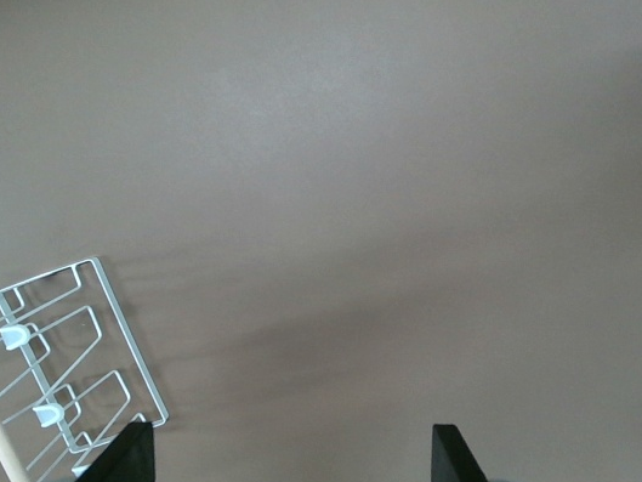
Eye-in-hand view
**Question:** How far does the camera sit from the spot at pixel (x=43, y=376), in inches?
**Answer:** 23.2 inches

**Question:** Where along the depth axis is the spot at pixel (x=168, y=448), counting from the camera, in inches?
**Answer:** 24.0 inches

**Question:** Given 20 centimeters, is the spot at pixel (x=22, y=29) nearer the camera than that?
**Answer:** no

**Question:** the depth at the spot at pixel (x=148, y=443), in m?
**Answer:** 0.145 meters

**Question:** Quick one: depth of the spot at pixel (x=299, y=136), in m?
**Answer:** 0.544 meters

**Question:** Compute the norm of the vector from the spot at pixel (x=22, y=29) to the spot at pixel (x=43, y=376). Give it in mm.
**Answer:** 411 millimeters

